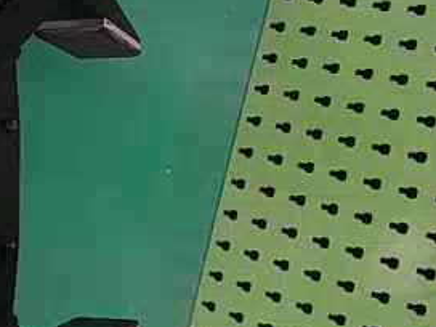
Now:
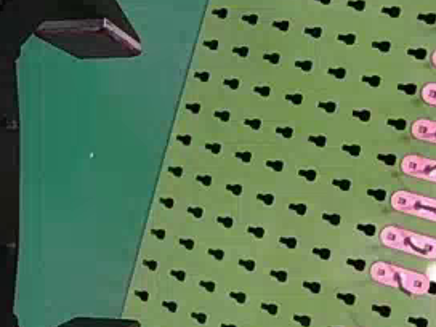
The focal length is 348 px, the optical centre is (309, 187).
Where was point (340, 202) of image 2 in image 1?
[407, 211]
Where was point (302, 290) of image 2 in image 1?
[370, 301]
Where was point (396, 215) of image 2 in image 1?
out of view
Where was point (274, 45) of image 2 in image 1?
[334, 55]
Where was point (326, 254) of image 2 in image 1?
[394, 263]
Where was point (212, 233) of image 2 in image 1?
[276, 244]
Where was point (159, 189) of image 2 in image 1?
[223, 202]
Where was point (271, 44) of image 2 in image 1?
[330, 54]
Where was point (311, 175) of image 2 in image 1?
[376, 184]
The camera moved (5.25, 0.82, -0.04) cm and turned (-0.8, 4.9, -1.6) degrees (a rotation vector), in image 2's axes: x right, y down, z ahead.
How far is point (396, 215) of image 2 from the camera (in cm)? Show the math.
In image 1: out of view, so can't triangulate
Depth ≈ 49.8 cm
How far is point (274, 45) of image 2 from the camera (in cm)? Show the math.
In image 1: (334, 55)
Lens distortion: small
With the camera's turn undone = (334, 55) rotated by (0.8, -4.9, 1.6) degrees = (308, 50)
Disparity in x = 308 − 274 = 34 px
Pixels from centre = 308 − 309 = -1 px
Depth = (focal length × move right − pixels from centre × move ahead) ÷ disparity = (348 × 5.25 − (-1) × (-0.04)) ÷ 34 = (1827 − 0.04) ÷ 34 = 1826.96 ÷ 34 = 53.7 cm
